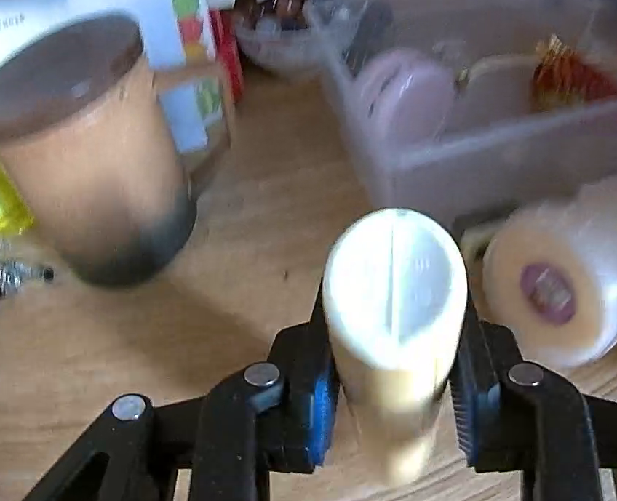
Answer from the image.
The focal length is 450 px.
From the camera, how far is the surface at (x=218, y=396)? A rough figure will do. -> 80 millimetres.
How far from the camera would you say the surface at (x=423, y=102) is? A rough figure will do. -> 219 millimetres.
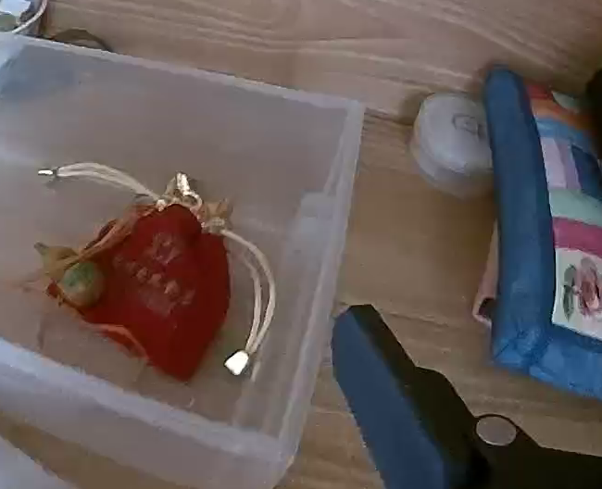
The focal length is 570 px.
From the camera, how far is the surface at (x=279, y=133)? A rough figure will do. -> 262 millimetres.
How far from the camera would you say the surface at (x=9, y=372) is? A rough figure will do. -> 154 millimetres.
